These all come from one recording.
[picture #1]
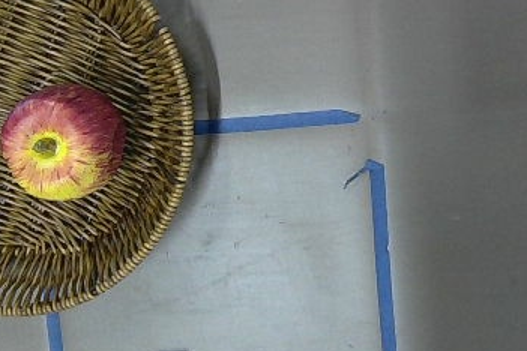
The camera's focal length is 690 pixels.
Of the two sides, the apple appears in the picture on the left.
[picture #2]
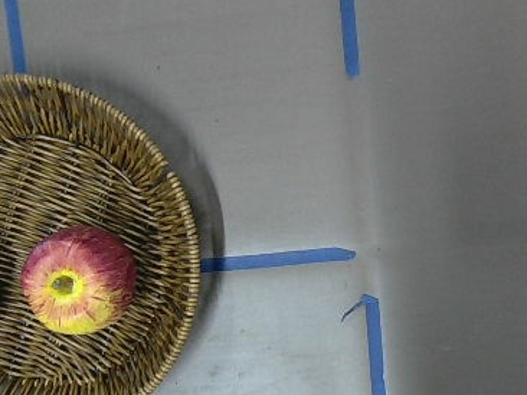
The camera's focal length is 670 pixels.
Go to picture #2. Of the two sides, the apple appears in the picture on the left.
